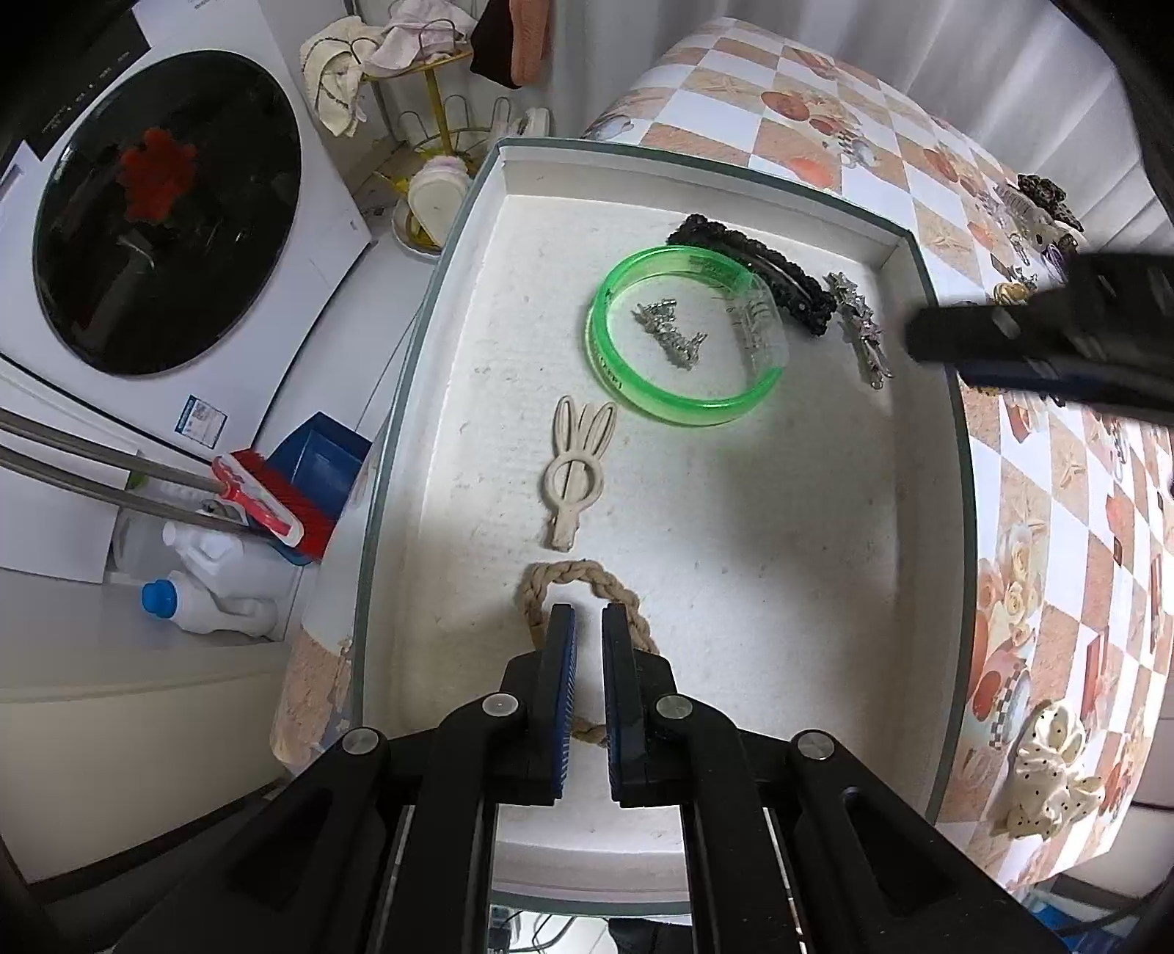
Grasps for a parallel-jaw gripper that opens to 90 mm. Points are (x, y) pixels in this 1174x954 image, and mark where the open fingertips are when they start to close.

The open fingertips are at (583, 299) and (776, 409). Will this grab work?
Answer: Yes

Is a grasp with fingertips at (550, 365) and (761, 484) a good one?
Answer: No

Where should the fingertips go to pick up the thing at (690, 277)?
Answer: [[582, 297], [787, 390]]

